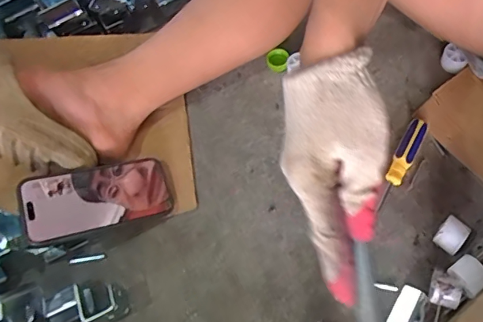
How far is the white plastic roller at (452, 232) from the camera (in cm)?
48.4
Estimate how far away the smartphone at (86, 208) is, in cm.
49.0
